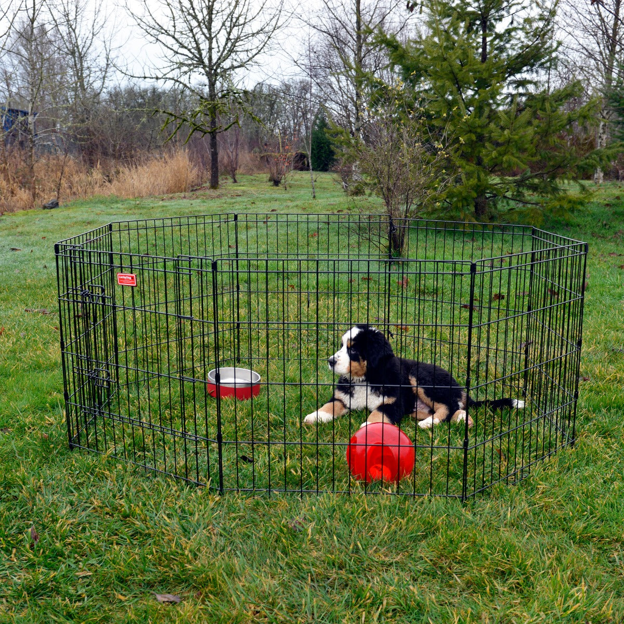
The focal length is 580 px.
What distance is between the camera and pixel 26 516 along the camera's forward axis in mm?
3123

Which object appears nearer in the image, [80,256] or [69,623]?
[69,623]

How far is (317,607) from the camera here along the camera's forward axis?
2467mm

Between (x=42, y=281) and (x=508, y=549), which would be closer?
(x=508, y=549)

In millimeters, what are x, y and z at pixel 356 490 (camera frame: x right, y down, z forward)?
(249, 997, 3238)

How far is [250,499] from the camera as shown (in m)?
3.26

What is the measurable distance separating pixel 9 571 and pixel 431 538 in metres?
2.03

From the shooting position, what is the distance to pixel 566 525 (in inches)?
119

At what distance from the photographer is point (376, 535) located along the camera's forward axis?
9.45 feet

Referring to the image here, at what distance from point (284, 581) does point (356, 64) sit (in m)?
14.0

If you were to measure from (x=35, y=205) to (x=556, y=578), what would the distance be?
17.6 m

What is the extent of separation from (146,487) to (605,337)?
183 inches

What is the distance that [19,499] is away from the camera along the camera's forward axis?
10.6ft

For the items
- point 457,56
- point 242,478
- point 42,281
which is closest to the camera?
point 242,478

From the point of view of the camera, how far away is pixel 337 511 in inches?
120

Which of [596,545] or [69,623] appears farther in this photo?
[596,545]

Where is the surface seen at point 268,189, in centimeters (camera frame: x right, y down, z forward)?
(-161, -454, 2147)

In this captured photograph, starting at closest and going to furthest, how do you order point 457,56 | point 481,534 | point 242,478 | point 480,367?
point 481,534, point 242,478, point 480,367, point 457,56

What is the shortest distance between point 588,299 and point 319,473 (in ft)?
17.0

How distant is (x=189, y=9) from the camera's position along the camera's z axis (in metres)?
19.6

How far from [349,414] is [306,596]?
160 centimetres

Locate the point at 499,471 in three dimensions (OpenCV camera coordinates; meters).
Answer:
(1.13, 0.96, 3.49)

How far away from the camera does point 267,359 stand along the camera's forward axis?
15.0 feet
